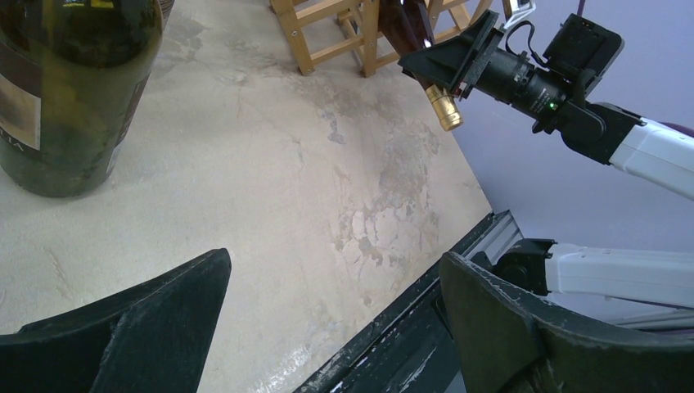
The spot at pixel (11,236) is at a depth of 26.3 centimetres.
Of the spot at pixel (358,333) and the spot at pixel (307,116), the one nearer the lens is the spot at pixel (358,333).
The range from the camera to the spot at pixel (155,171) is 34.8 centimetres.
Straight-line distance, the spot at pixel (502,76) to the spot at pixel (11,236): 51.1 centimetres.
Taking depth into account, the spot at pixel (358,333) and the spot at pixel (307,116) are 30.5 centimetres apart.
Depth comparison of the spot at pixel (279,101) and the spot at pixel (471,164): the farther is the spot at pixel (471,164).
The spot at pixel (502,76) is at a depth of 43.9 centimetres.
